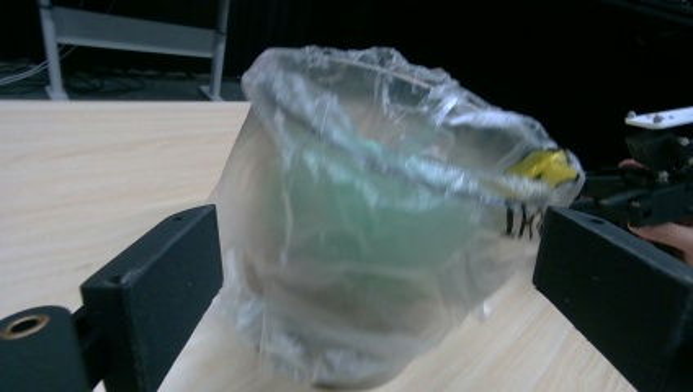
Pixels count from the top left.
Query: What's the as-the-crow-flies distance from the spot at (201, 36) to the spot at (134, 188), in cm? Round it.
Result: Roughly 191 cm.
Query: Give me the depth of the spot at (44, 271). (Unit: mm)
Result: Roughly 223 mm.
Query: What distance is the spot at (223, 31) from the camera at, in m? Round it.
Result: Roughly 1.93 m.
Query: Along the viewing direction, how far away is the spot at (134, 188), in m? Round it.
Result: Roughly 0.31 m.
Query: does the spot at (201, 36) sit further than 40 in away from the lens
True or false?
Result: True.
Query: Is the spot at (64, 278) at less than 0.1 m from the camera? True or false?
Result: False.
